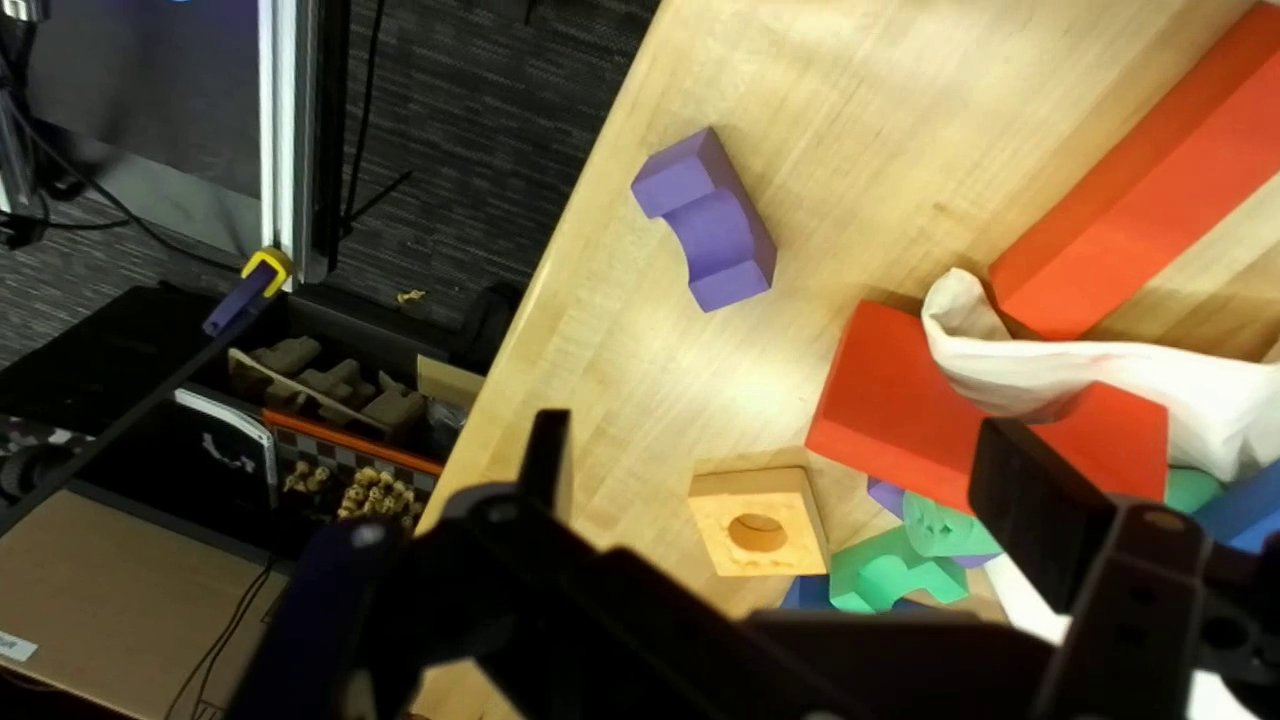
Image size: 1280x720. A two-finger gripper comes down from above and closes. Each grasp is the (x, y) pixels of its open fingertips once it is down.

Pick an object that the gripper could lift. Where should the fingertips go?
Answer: [[662, 233], [765, 187]]

